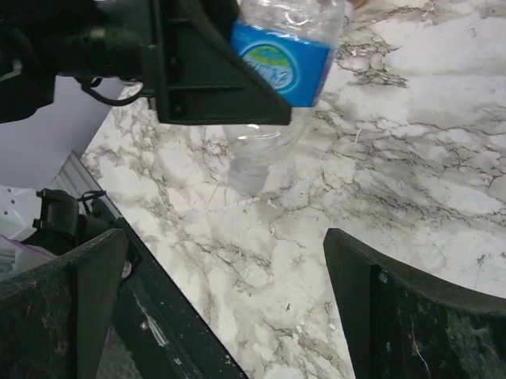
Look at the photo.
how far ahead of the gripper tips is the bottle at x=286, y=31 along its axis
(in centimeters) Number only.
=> 12.1
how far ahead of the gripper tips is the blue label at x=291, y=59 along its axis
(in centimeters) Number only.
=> 11.1
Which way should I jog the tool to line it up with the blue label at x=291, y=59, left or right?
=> right
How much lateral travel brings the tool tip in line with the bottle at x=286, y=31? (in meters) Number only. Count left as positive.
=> -0.036
